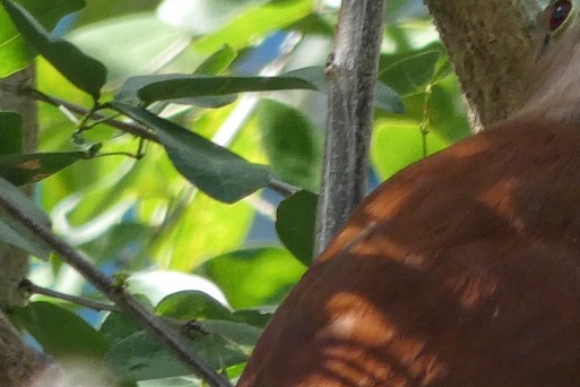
**Question:** In terms of distance from the camera, does the spot at pixel (574, 25) exceed the spot at pixel (572, 338)?
A: No
B: Yes
**Answer:** B: Yes

**Question:** So how far away from us is the spot at pixel (443, 369) in this picture?
A: 95.2 cm
B: 63.1 cm
**Answer:** B: 63.1 cm

**Question:** Work out how far the spot at pixel (572, 338) is from the elongated leaf located at (217, 87).
A: 15.7 cm
B: 10.9 cm
**Answer:** B: 10.9 cm

